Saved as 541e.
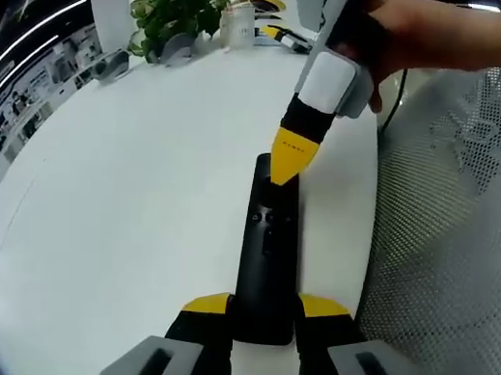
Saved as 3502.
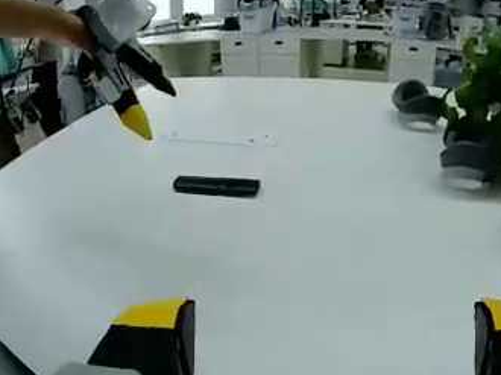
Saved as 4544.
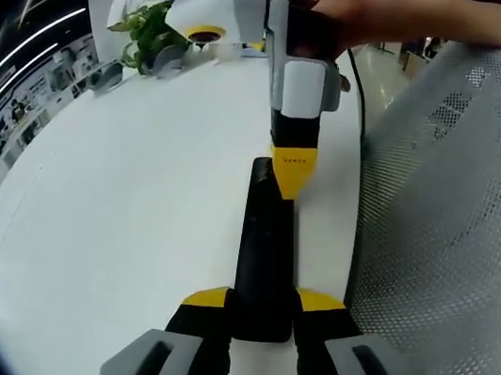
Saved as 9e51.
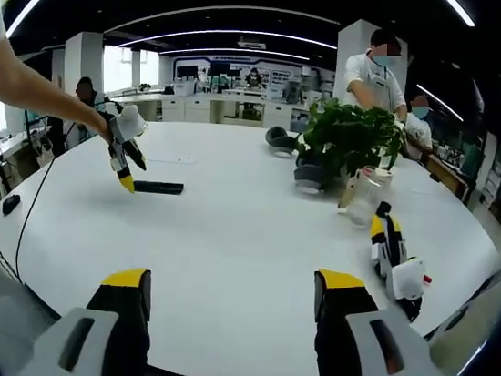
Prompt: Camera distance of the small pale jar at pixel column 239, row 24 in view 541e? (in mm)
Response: 406mm

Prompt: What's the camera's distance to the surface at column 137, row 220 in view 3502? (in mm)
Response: 483mm

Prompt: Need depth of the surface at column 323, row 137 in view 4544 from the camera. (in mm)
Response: 218mm

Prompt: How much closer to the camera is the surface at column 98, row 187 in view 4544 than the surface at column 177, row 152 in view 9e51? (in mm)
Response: 486mm

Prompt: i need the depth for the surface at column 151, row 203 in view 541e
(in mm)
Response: 176mm

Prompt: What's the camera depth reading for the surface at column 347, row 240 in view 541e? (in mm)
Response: 139mm

